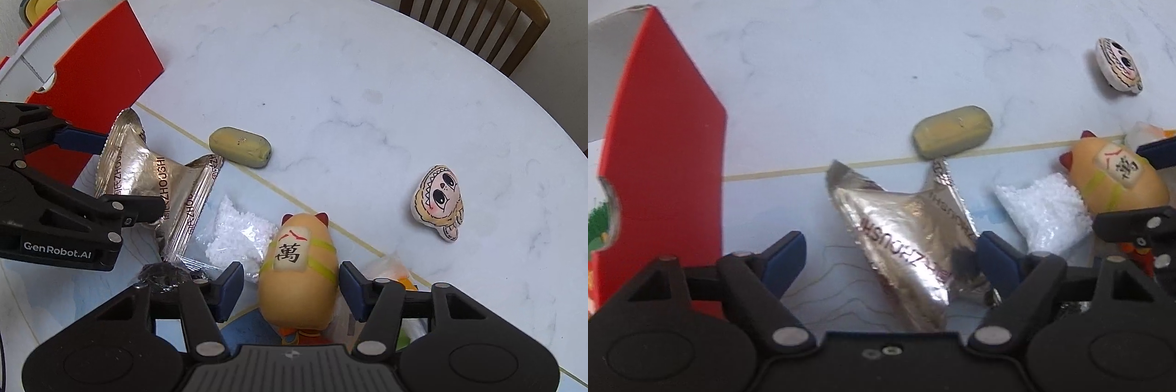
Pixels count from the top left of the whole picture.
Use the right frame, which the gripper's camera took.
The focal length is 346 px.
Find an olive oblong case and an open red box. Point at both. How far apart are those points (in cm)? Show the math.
Olive oblong case: pixel (952, 130), depth ≈ 21.1 cm
Open red box: pixel (660, 138), depth ≈ 13.8 cm
Difference in the image plane ≈ 14.8 cm
Depth difference = 21.1 − 13.8 = 7.3 cm
Total distance = √(difference in the image plane² + depth difference²) = √(14.8² + 7.3²) = 16.5 cm
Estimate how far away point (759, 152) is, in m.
0.220
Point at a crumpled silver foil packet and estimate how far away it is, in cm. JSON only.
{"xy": [910, 239], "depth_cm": 14.3}
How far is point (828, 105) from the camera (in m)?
0.236
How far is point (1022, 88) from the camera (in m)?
0.249
